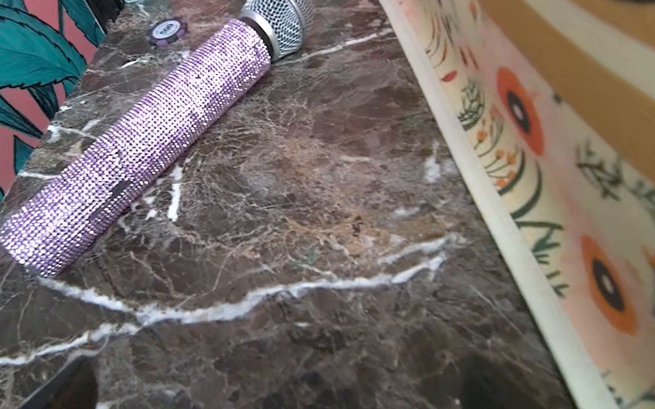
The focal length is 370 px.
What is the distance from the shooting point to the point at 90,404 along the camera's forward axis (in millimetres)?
89

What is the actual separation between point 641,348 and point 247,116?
0.212 metres

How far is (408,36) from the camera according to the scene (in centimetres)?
26.7

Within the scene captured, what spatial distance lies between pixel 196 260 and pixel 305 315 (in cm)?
6.5

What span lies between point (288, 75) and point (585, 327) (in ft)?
0.688

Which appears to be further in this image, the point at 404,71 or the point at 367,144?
the point at 404,71

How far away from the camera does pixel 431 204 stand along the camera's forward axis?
198 millimetres

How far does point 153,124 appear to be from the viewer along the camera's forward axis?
0.676ft

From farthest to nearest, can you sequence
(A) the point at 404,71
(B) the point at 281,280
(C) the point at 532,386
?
(A) the point at 404,71 → (B) the point at 281,280 → (C) the point at 532,386

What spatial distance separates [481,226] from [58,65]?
418 millimetres

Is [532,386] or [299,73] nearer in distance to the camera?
[532,386]

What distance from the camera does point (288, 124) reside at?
239mm

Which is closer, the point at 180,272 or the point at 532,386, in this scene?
the point at 532,386

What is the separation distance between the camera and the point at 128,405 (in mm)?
159

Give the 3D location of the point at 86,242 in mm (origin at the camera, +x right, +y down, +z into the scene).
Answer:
(-135, 20, 194)

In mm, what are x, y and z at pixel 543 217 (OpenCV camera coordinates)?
(84, 4, 161)

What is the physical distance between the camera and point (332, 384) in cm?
15.9

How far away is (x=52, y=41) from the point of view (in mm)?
339

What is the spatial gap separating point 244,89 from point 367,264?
5.35 inches

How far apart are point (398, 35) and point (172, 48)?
0.192 m

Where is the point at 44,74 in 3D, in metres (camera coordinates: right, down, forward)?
(-0.287, -0.123, 0.331)

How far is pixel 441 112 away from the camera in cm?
22.6

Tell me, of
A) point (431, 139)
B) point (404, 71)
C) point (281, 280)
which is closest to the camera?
point (281, 280)
